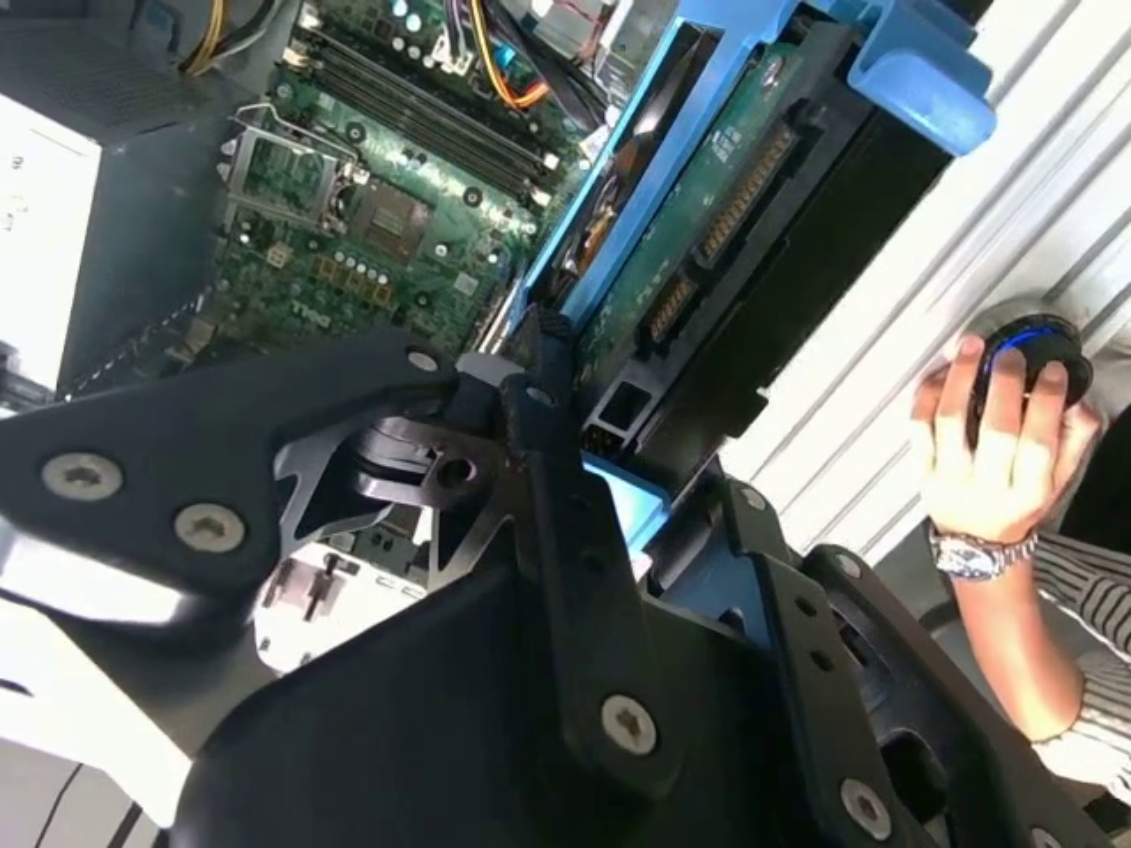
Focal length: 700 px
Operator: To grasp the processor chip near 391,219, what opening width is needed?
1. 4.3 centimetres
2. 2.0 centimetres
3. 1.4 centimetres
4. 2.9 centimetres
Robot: 1
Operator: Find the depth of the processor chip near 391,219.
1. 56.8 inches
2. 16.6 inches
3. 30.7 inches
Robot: 2
